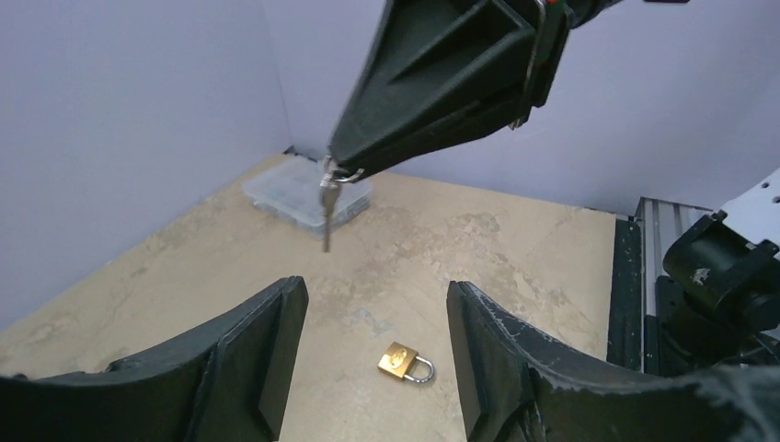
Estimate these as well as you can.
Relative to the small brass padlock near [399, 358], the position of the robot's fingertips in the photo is higher.
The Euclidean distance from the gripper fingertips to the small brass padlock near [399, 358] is 31 centimeters.
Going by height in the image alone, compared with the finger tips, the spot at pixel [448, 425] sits lower.
